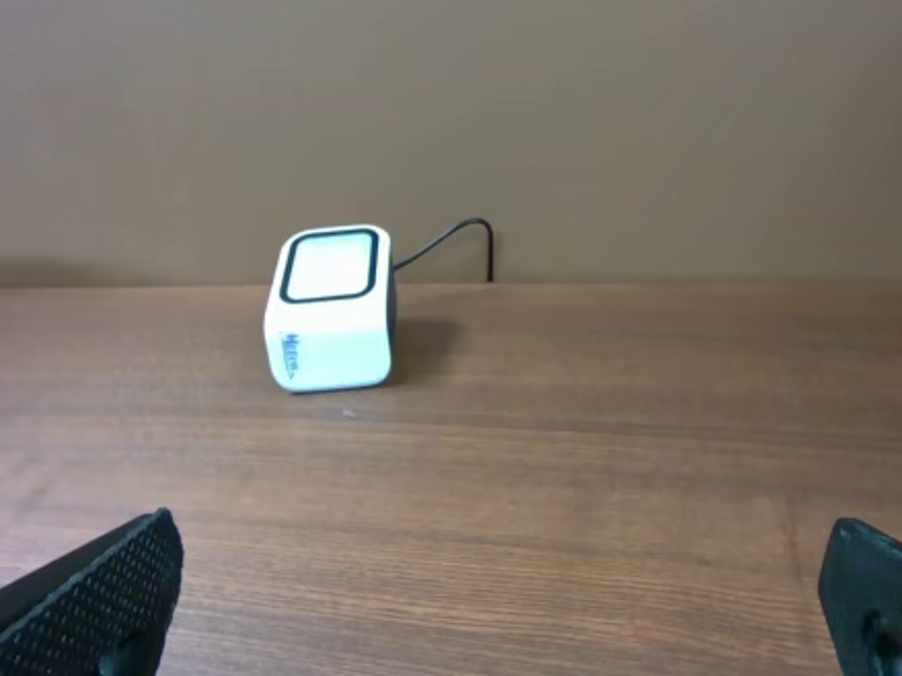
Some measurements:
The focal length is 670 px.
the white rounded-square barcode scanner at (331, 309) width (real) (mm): 92
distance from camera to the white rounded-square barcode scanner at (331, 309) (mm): 481
